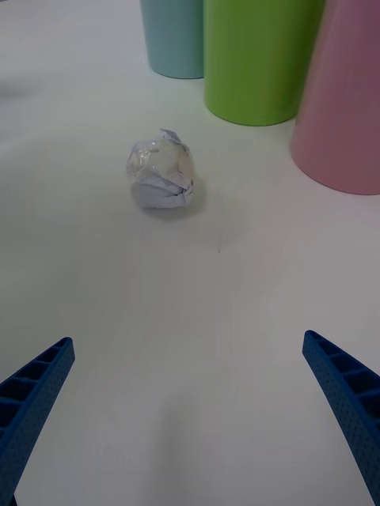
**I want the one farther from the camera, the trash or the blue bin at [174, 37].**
It's the blue bin.

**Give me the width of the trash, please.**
About 7.0 cm.

